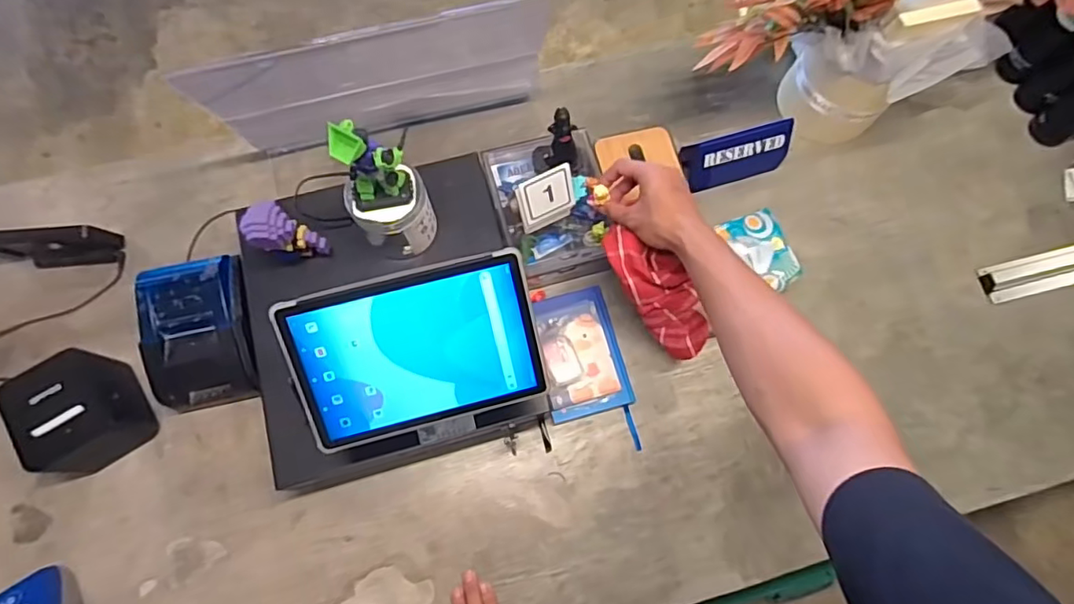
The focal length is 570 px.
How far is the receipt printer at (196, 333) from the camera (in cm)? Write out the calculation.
Edges: (183, 262), (205, 408)
Physical span ~ 19.1 cm
Span in pixels = sqrt((205 - 183)**2 + (408 - 262)**2) = 148 px
Distance from the camera = focal length * physical span / span in pixels = 570 * 19.1 / 148 = 73.6 cm
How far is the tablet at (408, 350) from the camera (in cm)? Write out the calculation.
Edges: (291, 377), (533, 315)
Physical span ~ 25.0 cm
Span in pixels = sqrt((533 - 291)**2 + (377 - 315)**2) = 250 px
Distance from the camera = focal length * physical span / span in pixels = 570 * 25.0 / 250 = 57.0 cm
